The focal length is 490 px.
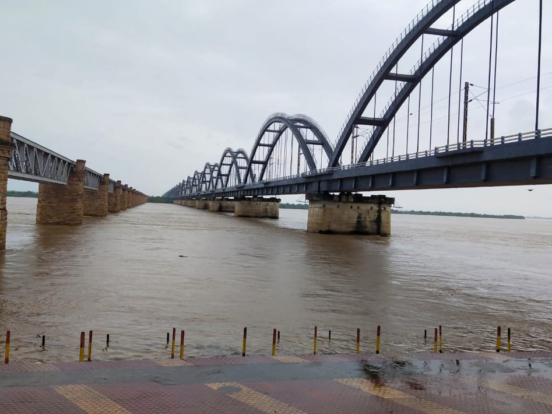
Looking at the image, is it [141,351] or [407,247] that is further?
[407,247]

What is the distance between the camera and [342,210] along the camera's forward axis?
65.6 meters

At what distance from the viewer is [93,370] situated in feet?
29.9

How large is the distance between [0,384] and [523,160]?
92.0 ft

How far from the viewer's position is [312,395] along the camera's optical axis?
8.34 metres

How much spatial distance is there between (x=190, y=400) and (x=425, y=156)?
3426cm

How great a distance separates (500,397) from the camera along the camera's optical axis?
28.2 feet

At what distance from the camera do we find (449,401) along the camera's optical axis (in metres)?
8.31

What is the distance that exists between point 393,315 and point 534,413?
8863 millimetres

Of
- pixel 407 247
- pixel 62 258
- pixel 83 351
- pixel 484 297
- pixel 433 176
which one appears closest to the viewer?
pixel 83 351

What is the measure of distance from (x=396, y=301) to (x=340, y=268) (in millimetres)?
10619

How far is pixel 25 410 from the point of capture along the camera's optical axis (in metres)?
7.18

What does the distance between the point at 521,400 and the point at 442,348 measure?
4.18 m

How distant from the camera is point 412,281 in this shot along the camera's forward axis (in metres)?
25.7

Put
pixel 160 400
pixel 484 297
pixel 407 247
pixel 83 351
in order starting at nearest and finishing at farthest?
pixel 160 400 < pixel 83 351 < pixel 484 297 < pixel 407 247

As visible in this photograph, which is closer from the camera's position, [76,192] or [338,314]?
[338,314]

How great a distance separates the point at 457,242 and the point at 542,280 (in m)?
35.2

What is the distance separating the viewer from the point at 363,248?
45.5 metres

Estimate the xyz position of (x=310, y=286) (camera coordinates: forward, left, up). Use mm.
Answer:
(22475, -1587, -3646)

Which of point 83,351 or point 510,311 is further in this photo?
point 510,311

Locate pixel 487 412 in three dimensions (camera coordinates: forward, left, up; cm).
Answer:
(794, -343, -332)

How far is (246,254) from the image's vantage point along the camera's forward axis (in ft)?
116

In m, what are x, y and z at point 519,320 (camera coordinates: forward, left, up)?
(17.23, -8.61, -4.01)
